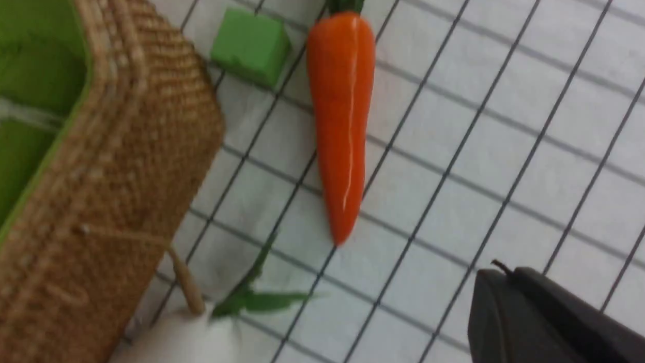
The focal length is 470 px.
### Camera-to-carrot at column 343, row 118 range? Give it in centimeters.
Around 28.0 cm

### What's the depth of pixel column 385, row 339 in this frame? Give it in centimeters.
Around 29.5 cm

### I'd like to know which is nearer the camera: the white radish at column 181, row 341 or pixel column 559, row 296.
Pixel column 559, row 296

